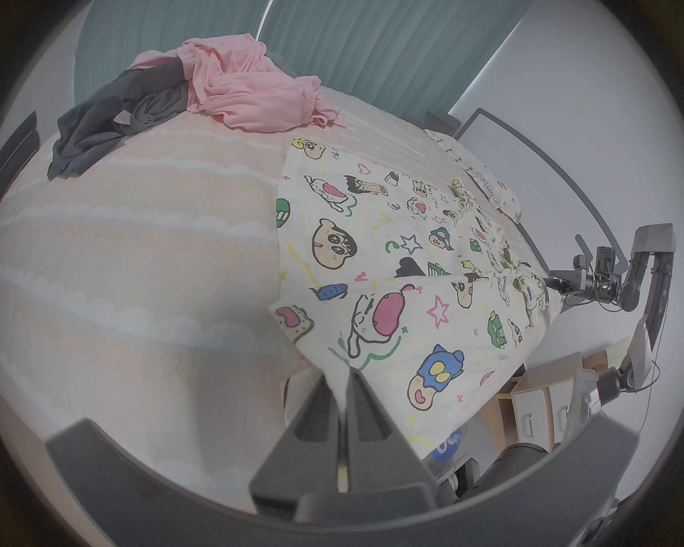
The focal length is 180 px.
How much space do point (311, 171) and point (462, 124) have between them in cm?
178.9

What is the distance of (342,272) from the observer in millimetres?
133

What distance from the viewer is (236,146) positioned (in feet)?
0.58

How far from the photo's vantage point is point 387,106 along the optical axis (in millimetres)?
1173

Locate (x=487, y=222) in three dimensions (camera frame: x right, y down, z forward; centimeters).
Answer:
(40.0, -14.0, 41.0)

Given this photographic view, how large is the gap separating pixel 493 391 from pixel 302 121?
0.48 meters

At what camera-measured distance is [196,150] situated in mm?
150

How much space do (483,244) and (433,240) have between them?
199 mm

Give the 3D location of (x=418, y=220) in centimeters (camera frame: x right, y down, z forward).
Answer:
(10.2, -7.0, 22.8)

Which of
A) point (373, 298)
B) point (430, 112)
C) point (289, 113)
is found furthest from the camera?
point (430, 112)

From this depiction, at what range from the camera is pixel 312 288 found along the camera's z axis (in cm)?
11.4

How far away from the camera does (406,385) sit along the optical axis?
0.10 m

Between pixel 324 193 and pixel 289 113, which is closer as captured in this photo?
pixel 324 193

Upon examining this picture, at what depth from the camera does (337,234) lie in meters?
0.16

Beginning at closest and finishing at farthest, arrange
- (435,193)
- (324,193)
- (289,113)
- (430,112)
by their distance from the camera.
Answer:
(324,193) < (289,113) < (435,193) < (430,112)

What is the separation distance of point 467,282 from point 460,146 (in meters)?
1.19

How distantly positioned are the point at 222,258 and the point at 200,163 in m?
0.13

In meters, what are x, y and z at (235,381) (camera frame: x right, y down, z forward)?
(-0.053, 0.055, 0.077)

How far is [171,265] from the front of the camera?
3.56 inches

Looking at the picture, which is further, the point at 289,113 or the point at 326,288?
the point at 289,113

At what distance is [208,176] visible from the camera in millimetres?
138

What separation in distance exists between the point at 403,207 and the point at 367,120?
19.32 inches

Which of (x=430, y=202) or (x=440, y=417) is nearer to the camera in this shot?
(x=440, y=417)
